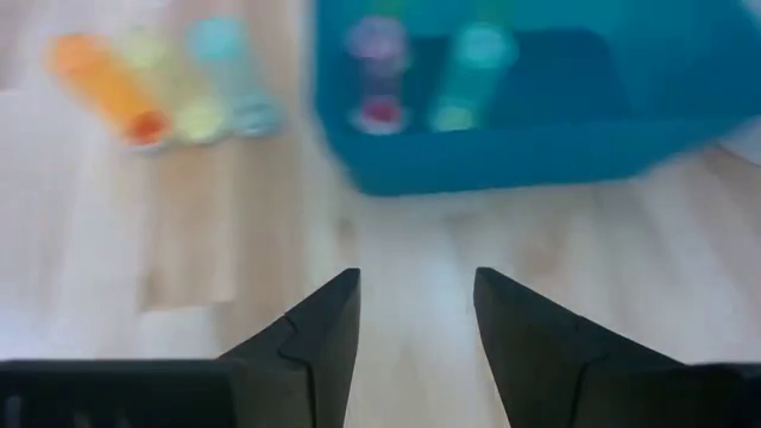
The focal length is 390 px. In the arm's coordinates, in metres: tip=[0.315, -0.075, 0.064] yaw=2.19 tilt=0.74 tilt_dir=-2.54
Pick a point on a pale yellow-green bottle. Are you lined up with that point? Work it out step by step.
Pale yellow-green bottle: pixel (173, 81)
Going straight down, the gripper lands at: (402, 319)
Error right in the picture ≈ -0.107 m
Error up in the picture ≈ 0.101 m
Picture right, in the arm's axes = (cos(yaw), sin(yaw)) = (cos(2.19), sin(2.19)) = (-0.580, 0.814)
Picture up, in the arm's axes = (-sin(yaw), cos(yaw)) = (-0.814, -0.580)
Move = error right × picture right + error up × picture up = -0.107 × (-0.580, 0.814) + 0.101 × (-0.814, -0.580) = (-0.020, -0.146) m
Goal = tip + move = (0.315, -0.075) + (-0.020, -0.146) = (0.295, -0.221) m
Distance to move = √((-0.020)² + (-0.146)²) = 0.147 m
Lined up (within 0.02 m)? 0.147 ≥ 0.02, so no
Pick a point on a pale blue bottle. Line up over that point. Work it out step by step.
Pale blue bottle: pixel (218, 37)
Going straight down, the gripper lands at: (402, 319)
Error right in the picture ≈ -0.081 m
Error up in the picture ≈ 0.110 m
Picture right, in the arm's axes = (cos(yaw), sin(yaw)) = (cos(2.19), sin(2.19)) = (-0.580, 0.814)
Picture up, in the arm's axes = (-sin(yaw), cos(yaw)) = (-0.814, -0.580)
Move = error right × picture right + error up × picture up = -0.081 × (-0.580, 0.814) + 0.110 × (-0.814, -0.580) = (-0.043, -0.130) m
Goal = tip + move = (0.315, -0.075) + (-0.043, -0.130) = (0.272, -0.205) m
Distance to move = √((-0.043)² + (-0.130)²) = 0.137 m
Lined up to begin with (within 0.02 m)? 0.137 ≥ 0.02, so no
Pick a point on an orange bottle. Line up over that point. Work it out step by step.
Orange bottle: pixel (88, 67)
Going straight down, the gripper lands at: (402, 319)
Error right in the picture ≈ -0.135 m
Error up in the picture ≈ 0.096 m
Picture right, in the arm's axes = (cos(yaw), sin(yaw)) = (cos(2.19), sin(2.19)) = (-0.580, 0.814)
Picture up, in the arm's axes = (-sin(yaw), cos(yaw)) = (-0.814, -0.580)
Move = error right × picture right + error up × picture up = -0.135 × (-0.580, 0.814) + 0.096 × (-0.814, -0.580) = (0.000, -0.166) m
Goal = tip + move = (0.315, -0.075) + (0.000, -0.166) = (0.315, -0.241) m
Distance to move = √(0.000² + (-0.166)²) = 0.166 m
Lined up to begin with (within 0.02 m)? 0.166 ≥ 0.02, so no
